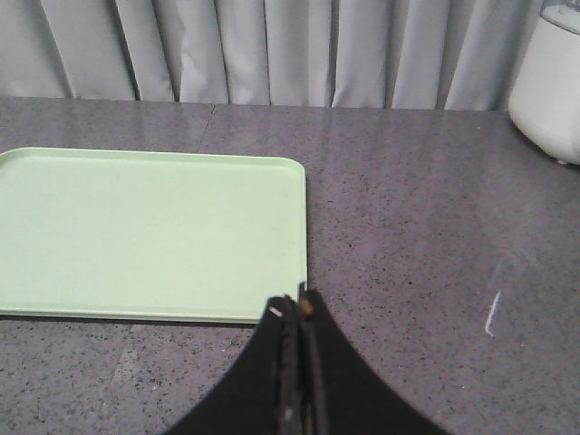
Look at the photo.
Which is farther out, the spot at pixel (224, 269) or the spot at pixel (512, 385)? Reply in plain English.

The spot at pixel (224, 269) is deeper.

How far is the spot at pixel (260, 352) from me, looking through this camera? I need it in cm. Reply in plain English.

It's about 8.5 cm away.

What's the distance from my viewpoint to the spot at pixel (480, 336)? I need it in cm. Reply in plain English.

Approximately 35.9 cm.

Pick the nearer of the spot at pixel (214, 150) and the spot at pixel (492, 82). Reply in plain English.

The spot at pixel (214, 150), it seems.

